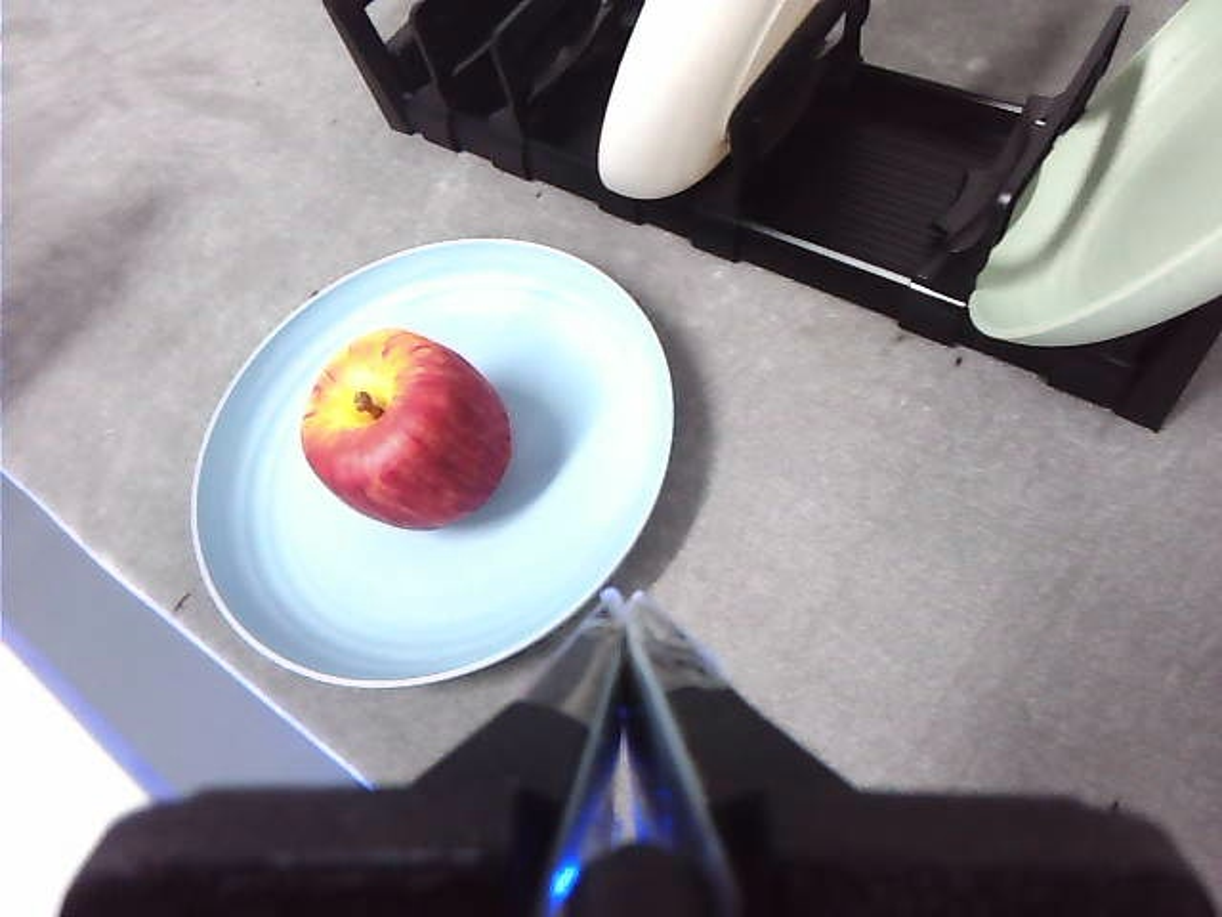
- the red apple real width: 7.6 centimeters
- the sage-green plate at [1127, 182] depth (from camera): 33.4 centimeters
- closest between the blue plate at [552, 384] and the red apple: The red apple
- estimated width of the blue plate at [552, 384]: 20.0 centimeters
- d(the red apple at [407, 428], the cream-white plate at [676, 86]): 14.2 centimeters
